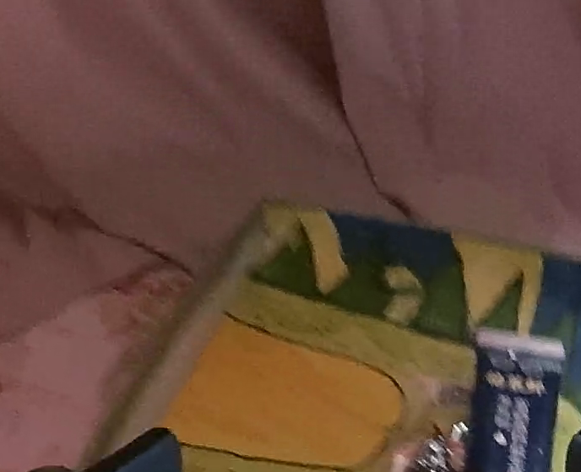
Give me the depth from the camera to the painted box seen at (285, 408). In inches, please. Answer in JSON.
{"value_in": 12.3}

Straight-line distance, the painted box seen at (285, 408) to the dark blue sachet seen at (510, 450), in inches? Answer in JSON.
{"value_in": 4.7}

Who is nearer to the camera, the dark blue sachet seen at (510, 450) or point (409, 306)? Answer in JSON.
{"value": "dark blue sachet seen at (510, 450)"}

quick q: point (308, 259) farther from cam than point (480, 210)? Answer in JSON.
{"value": false}

